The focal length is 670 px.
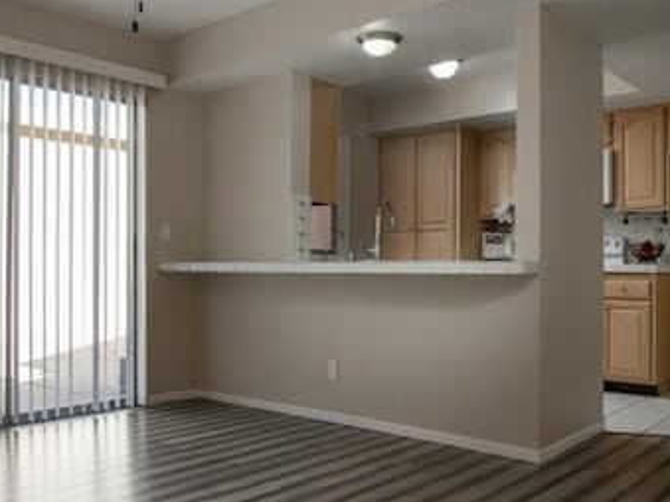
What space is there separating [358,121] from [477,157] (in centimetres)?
121

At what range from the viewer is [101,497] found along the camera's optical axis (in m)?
2.90

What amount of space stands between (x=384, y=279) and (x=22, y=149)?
2439 mm

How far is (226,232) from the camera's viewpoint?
5182mm

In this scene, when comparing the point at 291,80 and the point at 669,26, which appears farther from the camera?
the point at 291,80

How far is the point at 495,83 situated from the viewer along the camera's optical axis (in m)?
5.76

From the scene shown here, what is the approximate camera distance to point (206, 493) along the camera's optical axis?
293 centimetres

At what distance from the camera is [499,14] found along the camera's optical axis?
3641 millimetres

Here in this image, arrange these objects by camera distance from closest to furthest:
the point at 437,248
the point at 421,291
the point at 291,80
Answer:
the point at 421,291 < the point at 291,80 < the point at 437,248

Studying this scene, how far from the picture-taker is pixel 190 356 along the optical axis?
208 inches

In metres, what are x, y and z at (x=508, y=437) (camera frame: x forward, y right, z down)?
(3.53, 0.92, 0.99)

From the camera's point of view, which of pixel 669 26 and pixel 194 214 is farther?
pixel 194 214

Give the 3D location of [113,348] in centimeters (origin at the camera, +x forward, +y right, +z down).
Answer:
(477, -157, 70)

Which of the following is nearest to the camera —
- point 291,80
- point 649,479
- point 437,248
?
point 649,479

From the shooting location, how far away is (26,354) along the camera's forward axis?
4281 millimetres

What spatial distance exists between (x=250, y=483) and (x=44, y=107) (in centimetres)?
283

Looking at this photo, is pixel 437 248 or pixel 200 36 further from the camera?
pixel 437 248

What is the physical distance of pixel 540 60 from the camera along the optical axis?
137 inches

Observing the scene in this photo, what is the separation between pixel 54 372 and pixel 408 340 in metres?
2.33

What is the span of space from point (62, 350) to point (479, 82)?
3.99 metres

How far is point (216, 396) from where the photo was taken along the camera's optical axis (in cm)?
518

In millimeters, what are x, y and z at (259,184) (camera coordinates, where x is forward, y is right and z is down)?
(4920, -547, -483)

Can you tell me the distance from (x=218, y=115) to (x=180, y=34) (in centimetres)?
65
